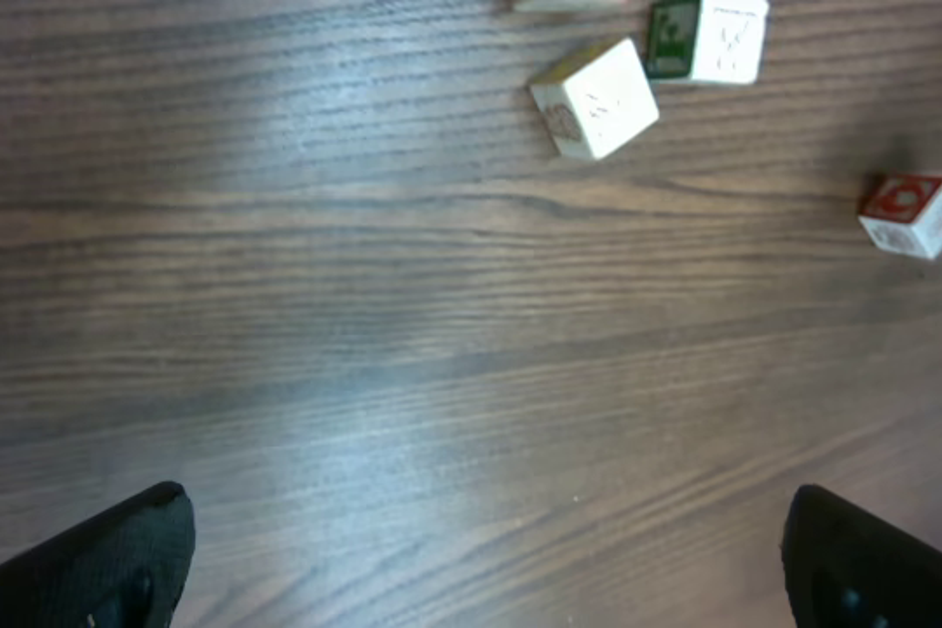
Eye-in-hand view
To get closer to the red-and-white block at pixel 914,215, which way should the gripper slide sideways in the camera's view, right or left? right
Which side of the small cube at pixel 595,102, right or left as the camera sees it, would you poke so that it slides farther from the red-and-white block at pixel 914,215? right
